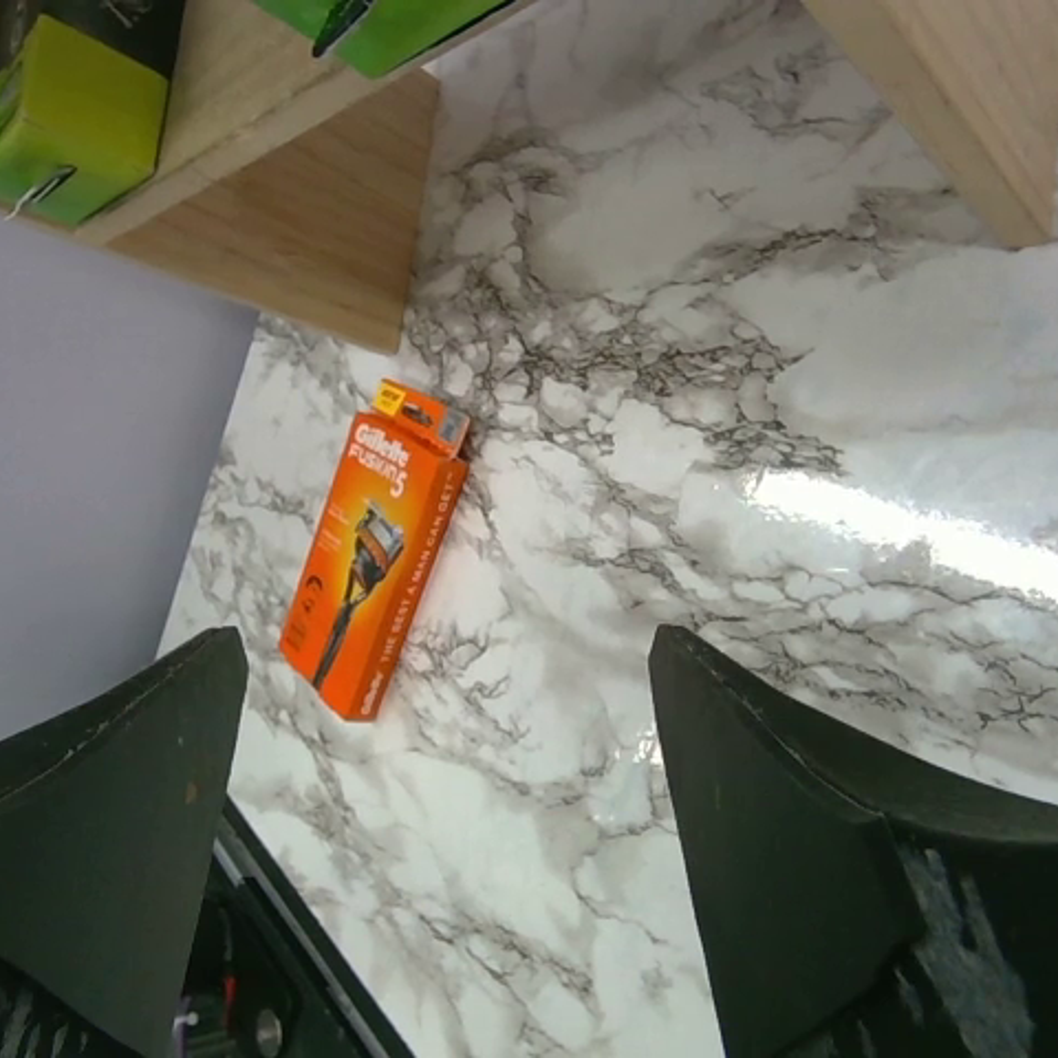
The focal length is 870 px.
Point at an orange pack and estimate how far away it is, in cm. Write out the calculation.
Pixel: (397, 483)
Edge pixels: (319, 691), (428, 398)
Apparent span = √((428 − 319)² + (691 − 398)²) = 313 px
Real span ≈ 20.0 cm
Depth = focal length × real span / apparent span = 870 × 20.0 / 313 = 55.6 cm
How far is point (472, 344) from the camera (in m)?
0.536
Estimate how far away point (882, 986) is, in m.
0.066
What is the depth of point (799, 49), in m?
0.398
